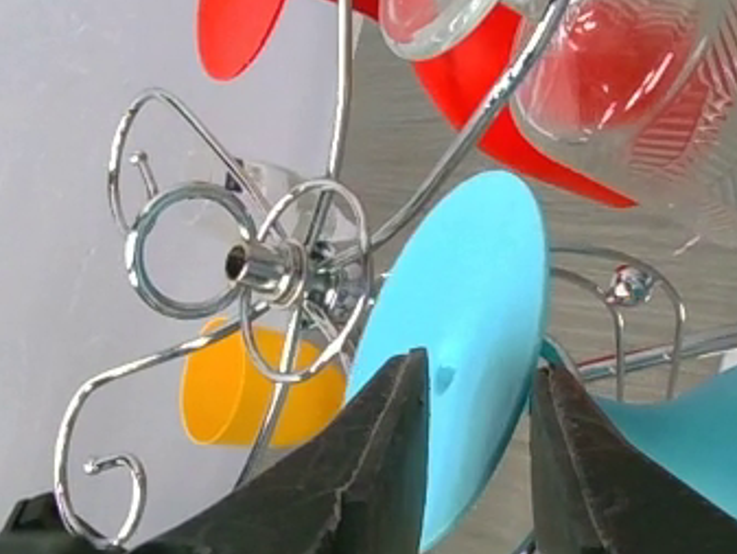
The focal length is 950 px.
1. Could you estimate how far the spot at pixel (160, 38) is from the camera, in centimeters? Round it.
Roughly 88 centimeters
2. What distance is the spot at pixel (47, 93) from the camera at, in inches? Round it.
Roughly 33 inches
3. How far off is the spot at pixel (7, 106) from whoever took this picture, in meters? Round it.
Roughly 0.82 meters
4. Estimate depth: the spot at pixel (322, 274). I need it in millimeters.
Roughly 257 millimeters
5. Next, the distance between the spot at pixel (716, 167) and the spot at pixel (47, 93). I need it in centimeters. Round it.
Roughly 72 centimeters
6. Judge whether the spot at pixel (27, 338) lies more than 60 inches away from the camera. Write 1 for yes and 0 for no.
0
